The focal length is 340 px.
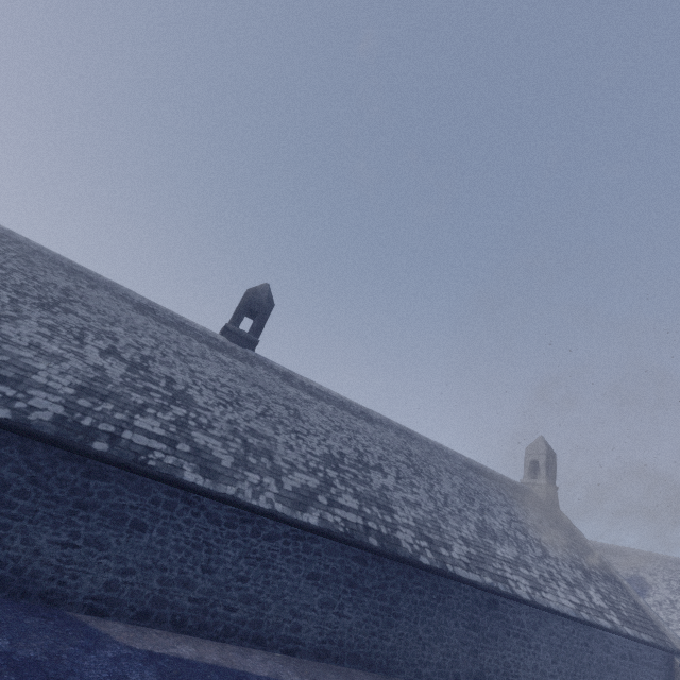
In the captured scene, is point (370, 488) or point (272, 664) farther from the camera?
point (370, 488)

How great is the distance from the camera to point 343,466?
42.5ft

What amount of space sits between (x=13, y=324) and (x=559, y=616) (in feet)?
69.2

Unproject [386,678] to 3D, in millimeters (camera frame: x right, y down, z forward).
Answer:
(1260, 9222, 9266)

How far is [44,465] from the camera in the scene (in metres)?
7.39

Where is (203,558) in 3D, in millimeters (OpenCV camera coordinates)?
(-3319, 5308, 8266)

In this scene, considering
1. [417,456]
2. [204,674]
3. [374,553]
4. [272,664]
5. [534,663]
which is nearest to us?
[204,674]

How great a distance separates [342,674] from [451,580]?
4.56m

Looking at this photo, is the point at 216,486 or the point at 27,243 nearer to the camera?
the point at 216,486

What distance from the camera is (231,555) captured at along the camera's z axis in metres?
8.55

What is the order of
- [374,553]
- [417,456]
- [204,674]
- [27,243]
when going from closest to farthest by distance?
[204,674] → [374,553] → [27,243] → [417,456]

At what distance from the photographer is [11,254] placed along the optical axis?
41.1 ft

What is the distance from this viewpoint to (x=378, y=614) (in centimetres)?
985

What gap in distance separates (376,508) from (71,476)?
8.87 metres

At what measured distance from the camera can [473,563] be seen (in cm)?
1232

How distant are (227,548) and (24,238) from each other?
48.1ft

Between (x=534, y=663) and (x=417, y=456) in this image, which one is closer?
(x=534, y=663)

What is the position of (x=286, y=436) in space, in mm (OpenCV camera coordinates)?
(-1997, 3579, 12656)

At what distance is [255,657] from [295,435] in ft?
21.0

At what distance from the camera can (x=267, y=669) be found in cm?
745

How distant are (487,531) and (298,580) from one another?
9.70 m

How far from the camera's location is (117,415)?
29.3 ft

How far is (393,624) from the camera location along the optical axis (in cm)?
997
